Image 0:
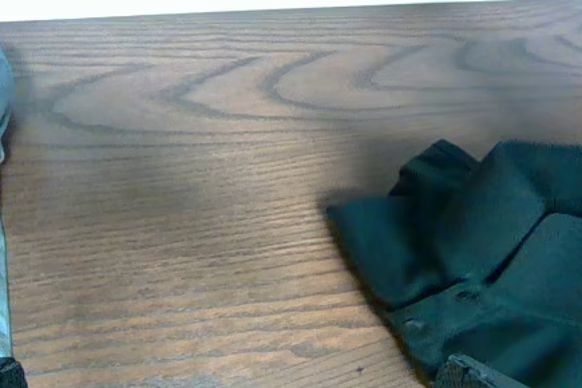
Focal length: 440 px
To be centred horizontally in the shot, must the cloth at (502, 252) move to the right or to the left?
Left
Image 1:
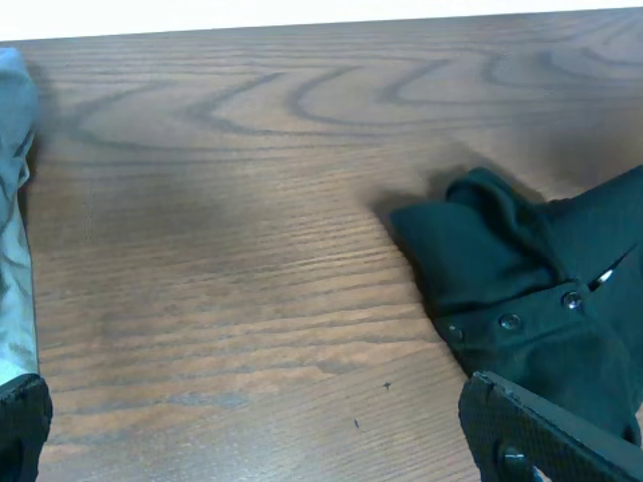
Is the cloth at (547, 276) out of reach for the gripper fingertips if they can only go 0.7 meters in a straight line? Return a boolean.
False
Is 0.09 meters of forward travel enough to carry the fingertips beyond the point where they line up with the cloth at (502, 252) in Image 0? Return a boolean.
False
